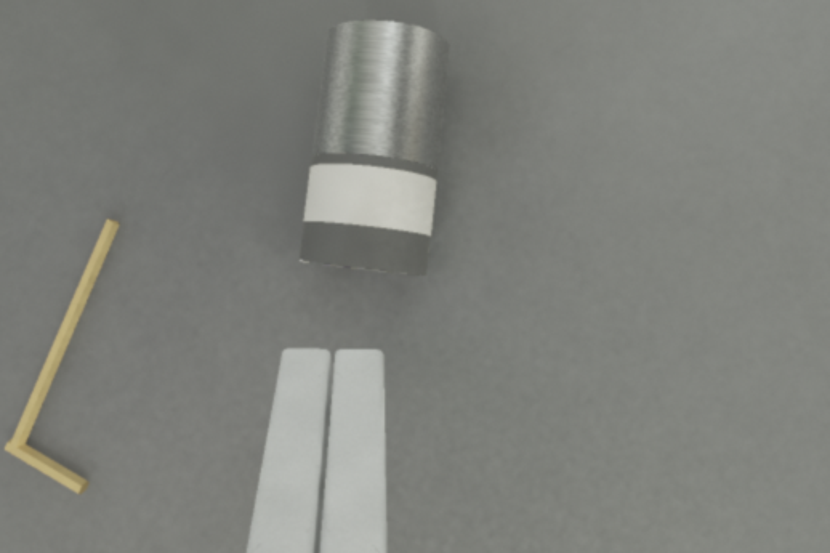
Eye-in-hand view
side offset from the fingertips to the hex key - left 8.8 centimeters
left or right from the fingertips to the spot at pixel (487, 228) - right
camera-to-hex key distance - 21.7 centimeters
